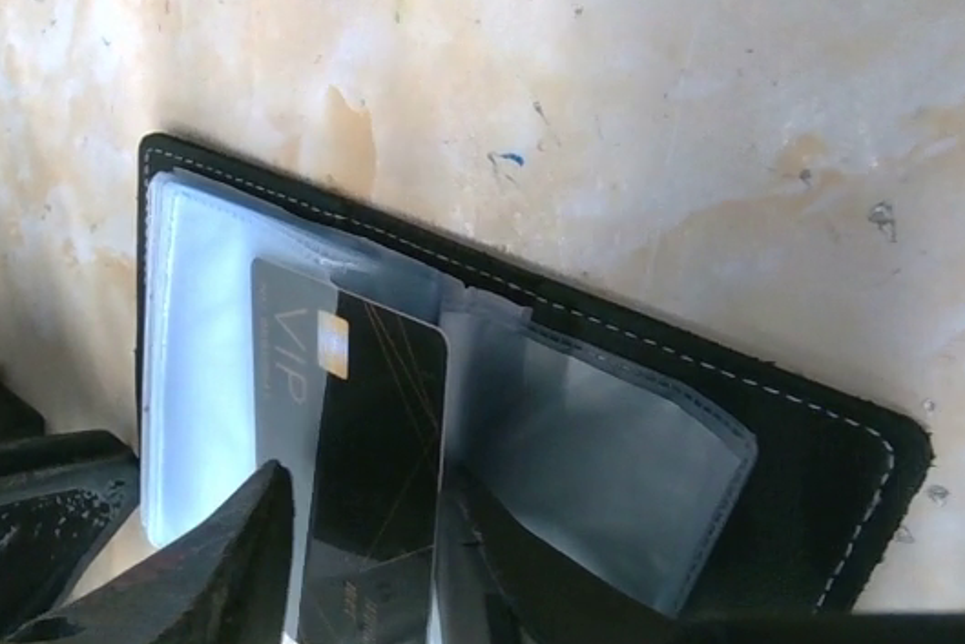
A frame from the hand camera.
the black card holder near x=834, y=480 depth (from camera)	109 mm
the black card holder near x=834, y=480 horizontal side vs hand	right
